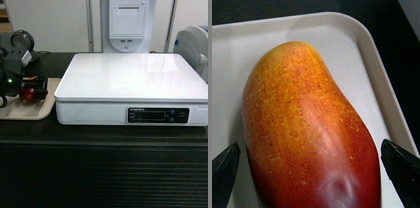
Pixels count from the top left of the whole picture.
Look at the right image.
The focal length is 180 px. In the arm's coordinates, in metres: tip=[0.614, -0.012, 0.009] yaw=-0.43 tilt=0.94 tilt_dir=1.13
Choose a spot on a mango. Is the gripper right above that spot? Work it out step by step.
Mango: at (307, 130)
Where the gripper would land: (309, 147)
Gap right in the picture ≈ -0.003 m
Gap up in the picture ≈ 0.001 m
Picture right, in the arm's axes = (cos(yaw), sin(yaw)) = (cos(-0.43), sin(-0.43)) = (0.909, -0.417)
Picture up, in the arm's axes = (-sin(yaw), cos(yaw)) = (0.417, 0.909)
Move = gap right × picture right + gap up × picture up = -0.003 × (0.909, -0.417) + 0.001 × (0.417, 0.909) = (-0.002, 0.002) m
Goal = tip + move = (0.614, -0.012) + (-0.002, 0.002) = (0.612, -0.010) m
Length of the move = √((-0.002)² + 0.002²) = 0.003 m
Lined up (within 0.02 m)? 0.003 < 0.02, so yes
